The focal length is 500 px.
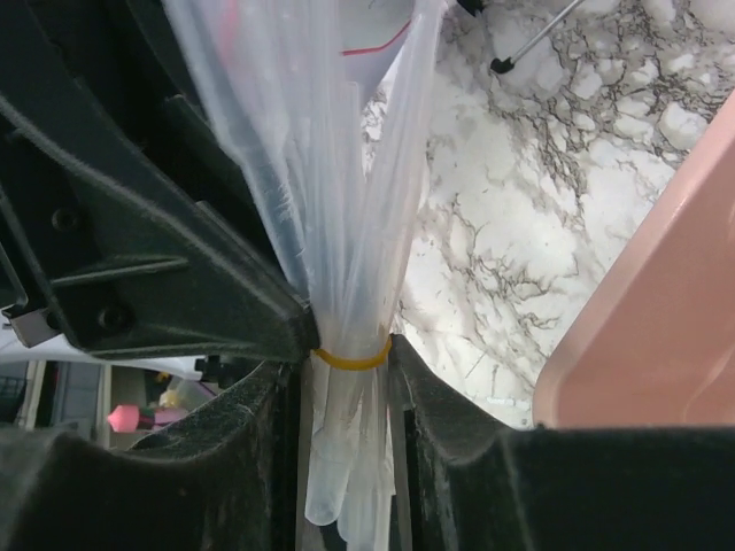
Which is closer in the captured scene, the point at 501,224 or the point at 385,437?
the point at 385,437

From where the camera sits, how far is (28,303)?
0.143m

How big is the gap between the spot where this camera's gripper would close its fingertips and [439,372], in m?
0.313

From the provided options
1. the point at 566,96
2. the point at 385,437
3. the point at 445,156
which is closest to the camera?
the point at 385,437

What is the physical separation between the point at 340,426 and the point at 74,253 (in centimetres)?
8.6

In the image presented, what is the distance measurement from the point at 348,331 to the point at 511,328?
0.998 ft

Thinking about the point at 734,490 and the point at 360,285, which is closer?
the point at 734,490

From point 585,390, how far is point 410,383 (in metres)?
0.134

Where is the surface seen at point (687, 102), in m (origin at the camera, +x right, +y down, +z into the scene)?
(0.213, -0.115, 0.328)

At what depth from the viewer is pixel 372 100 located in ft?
2.145

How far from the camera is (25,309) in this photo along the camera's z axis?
14.2 centimetres

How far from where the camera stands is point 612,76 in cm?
37.8

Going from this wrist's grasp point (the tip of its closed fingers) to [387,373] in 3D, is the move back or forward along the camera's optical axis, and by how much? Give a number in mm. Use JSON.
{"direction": "back", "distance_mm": 21}

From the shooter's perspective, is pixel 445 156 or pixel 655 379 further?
pixel 445 156

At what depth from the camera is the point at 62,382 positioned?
2.380 meters

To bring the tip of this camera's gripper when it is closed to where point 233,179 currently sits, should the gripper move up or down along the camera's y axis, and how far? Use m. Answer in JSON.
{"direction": "up", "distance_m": 0.046}

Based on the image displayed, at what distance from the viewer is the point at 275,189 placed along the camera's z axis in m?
0.116

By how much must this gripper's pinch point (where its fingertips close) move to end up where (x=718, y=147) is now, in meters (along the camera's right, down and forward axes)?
(0.127, -0.064, 0.023)

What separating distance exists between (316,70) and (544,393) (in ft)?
0.510

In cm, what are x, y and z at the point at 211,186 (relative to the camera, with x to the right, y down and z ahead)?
(-4.5, -2.6, 14.4)

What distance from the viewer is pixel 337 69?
10.8 centimetres

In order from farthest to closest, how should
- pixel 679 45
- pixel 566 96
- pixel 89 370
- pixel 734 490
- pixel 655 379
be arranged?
pixel 89 370 > pixel 566 96 > pixel 679 45 > pixel 655 379 > pixel 734 490

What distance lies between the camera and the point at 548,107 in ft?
1.378

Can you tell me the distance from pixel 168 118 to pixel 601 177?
0.321 meters

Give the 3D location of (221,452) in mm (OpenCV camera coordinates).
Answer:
(-18, 22, 62)

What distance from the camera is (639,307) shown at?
0.193 m

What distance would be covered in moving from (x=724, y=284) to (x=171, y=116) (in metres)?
0.224
